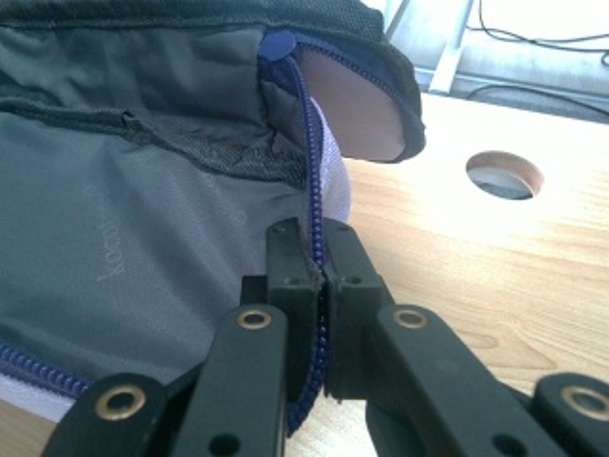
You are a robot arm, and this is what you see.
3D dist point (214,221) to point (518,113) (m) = 0.292
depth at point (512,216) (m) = 0.264
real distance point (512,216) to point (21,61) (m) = 0.283
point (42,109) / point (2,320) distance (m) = 0.117
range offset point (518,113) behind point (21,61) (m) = 0.151
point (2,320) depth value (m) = 0.109
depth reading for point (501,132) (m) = 0.321
